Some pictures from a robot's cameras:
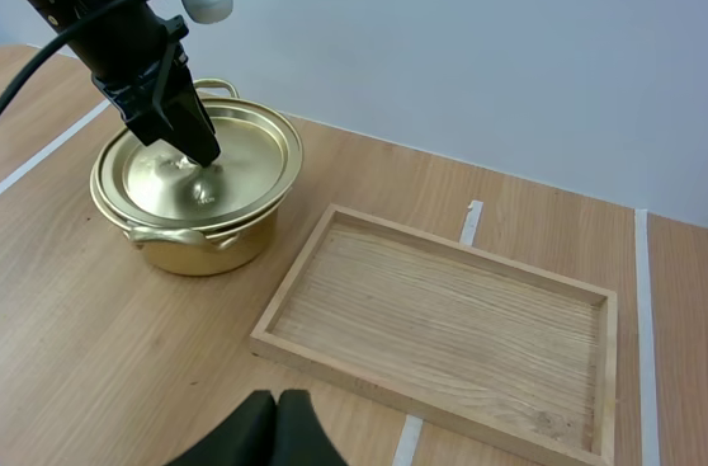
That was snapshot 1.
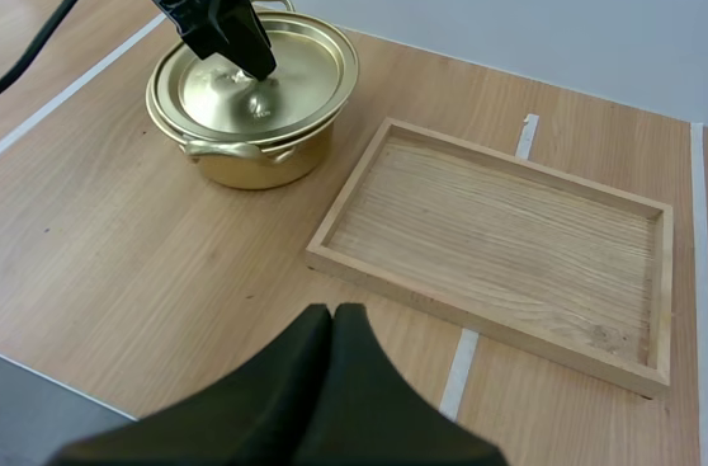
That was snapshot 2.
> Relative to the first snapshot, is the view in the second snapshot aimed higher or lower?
Lower.
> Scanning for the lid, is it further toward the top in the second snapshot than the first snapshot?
Yes.
